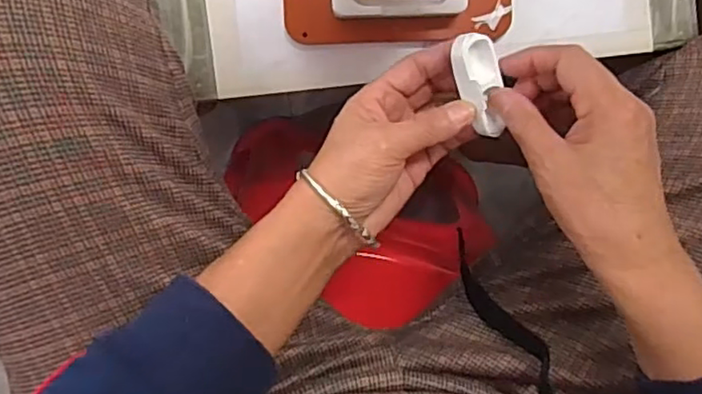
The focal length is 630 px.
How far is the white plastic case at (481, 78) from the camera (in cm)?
37.5
